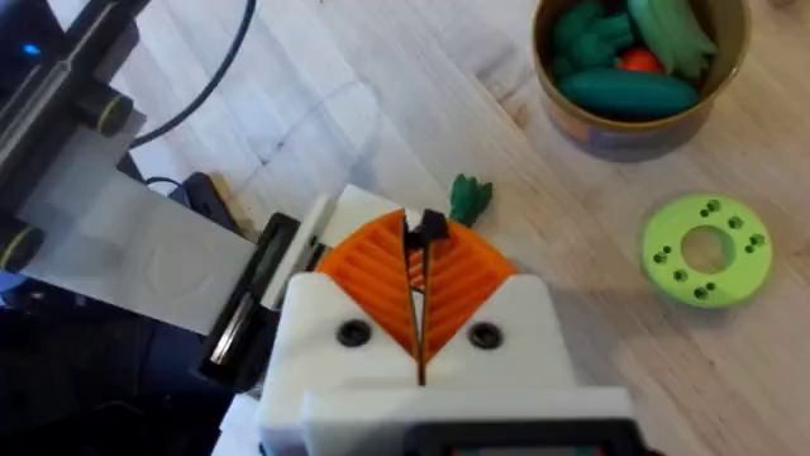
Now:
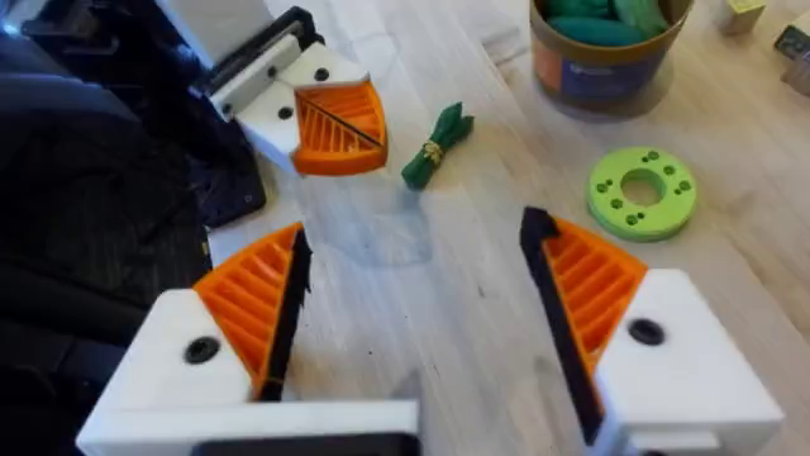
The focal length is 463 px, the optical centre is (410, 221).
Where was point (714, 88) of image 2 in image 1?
[767, 84]
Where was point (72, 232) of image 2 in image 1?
hidden
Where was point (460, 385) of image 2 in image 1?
out of view
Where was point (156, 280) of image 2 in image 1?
hidden
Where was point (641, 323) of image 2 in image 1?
on the gripper
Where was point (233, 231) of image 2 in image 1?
hidden
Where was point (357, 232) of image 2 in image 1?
hidden
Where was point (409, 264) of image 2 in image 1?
hidden
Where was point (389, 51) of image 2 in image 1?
[369, 104]
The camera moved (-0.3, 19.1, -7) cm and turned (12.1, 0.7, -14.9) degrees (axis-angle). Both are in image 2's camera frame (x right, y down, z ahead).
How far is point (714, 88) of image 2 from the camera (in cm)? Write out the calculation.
Match in image 1: (767, 84)
Lens distortion: small
With the camera's turn undone = (767, 84) rotated by (-12.1, -0.7, 14.9) degrees = (762, 277)
Disparity in y = 277 - 88 = 189 px
Pixels from centre = 277 - 221 = 56 px
Depth = (focal length * move down - pixels from centre * move ahead) / disparity = (463 * 19.1 - 56 * (-7)) / 189 = (8843.3 - (-392)) / 189 = 9235.3 / 189 = 48.9 cm
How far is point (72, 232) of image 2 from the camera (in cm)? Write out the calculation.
Match in image 1: hidden, so can't triangulate
Estimated depth ≈ 164.2 cm
